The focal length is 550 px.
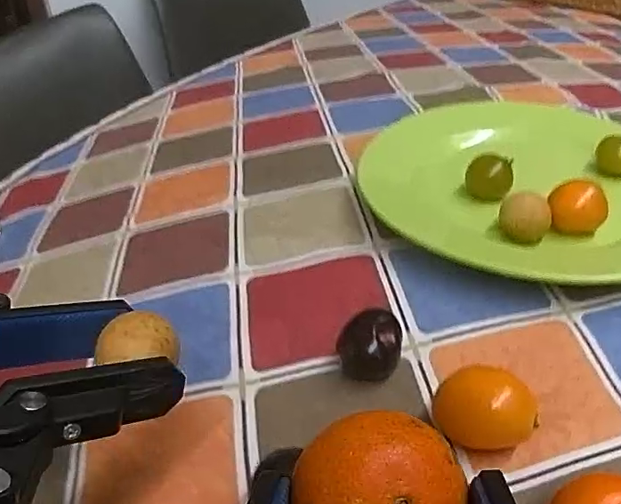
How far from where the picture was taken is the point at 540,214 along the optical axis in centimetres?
26.3

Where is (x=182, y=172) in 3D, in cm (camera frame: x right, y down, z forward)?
(-9.8, -6.2, 41.2)

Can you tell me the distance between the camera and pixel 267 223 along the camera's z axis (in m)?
0.331

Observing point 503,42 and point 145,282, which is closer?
point 145,282

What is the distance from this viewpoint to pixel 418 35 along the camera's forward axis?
681mm

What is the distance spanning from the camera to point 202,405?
0.224m

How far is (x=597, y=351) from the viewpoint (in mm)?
215

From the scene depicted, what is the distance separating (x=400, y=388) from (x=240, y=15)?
44.08 inches

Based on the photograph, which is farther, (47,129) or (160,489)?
(47,129)

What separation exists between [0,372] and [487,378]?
0.807ft

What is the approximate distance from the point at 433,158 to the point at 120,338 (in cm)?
26.2

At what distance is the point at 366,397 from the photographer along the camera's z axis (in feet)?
0.703

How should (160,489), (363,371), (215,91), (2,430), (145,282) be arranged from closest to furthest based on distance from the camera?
(2,430) → (160,489) → (363,371) → (145,282) → (215,91)

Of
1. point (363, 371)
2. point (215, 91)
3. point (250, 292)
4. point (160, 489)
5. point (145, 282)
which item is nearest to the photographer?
point (160, 489)

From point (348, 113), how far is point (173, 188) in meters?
0.166

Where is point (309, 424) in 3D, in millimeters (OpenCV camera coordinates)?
(-1, 67, 207)

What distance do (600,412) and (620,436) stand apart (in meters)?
0.013

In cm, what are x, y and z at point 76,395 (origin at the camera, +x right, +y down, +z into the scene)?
(-6.0, 3.4, 12.6)

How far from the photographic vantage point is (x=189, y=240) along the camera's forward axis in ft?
1.085

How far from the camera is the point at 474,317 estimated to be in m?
0.243

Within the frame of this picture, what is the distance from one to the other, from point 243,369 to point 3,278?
8.40 inches

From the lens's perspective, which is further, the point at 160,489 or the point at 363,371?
the point at 363,371

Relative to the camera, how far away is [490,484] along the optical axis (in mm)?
102
